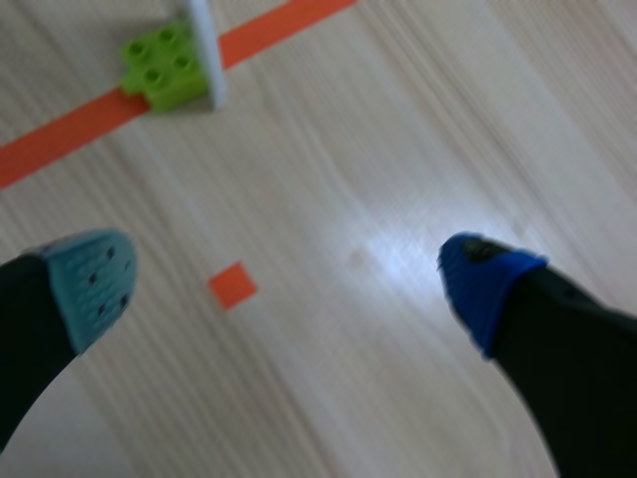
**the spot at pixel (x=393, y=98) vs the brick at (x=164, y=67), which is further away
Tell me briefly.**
the spot at pixel (x=393, y=98)

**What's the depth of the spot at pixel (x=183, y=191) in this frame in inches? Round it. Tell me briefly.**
Maybe 8 inches.

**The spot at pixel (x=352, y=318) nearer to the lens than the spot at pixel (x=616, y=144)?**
Yes

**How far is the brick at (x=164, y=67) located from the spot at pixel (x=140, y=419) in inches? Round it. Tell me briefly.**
Roughly 7 inches in a straight line.

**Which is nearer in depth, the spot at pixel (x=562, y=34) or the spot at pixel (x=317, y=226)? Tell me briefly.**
The spot at pixel (x=317, y=226), it seems.

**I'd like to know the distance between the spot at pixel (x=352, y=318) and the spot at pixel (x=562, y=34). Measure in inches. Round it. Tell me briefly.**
approx 10 inches

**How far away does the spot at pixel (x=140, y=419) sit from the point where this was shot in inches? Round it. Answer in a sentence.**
The depth is 8 inches.

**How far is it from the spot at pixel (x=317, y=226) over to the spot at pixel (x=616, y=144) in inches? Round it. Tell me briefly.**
Looks like 9 inches.

